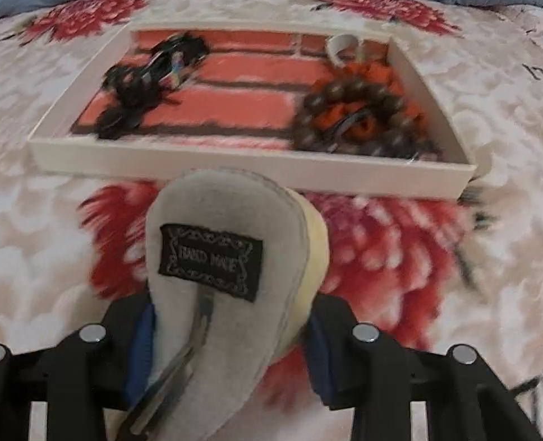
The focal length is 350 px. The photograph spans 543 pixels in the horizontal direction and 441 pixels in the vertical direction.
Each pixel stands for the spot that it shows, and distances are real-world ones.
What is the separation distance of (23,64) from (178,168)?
35.2 centimetres

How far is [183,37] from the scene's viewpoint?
352mm

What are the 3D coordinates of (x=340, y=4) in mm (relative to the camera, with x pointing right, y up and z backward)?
(138, 383, -528)

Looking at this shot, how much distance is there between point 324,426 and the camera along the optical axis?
0.470 ft

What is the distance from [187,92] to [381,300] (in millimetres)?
247

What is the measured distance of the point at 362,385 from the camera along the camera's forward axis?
0.234ft

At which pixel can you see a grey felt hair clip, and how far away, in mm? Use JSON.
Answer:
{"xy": [220, 254], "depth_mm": 87}

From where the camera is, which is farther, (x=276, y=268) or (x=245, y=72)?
(x=245, y=72)

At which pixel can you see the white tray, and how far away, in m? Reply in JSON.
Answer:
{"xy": [245, 157], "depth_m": 0.210}

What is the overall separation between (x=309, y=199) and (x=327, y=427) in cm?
14.4

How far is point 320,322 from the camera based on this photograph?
0.304 ft

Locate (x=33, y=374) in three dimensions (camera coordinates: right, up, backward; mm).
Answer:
(-56, -40, -64)

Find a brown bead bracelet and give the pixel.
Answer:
(354,111)

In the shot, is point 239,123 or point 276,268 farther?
point 239,123

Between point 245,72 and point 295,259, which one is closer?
point 295,259

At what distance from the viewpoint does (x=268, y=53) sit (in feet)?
1.198

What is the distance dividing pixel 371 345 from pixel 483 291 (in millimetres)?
163

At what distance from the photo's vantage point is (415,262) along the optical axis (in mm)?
208

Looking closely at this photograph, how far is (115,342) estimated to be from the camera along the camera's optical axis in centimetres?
7.8

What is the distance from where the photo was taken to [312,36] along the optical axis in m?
0.370
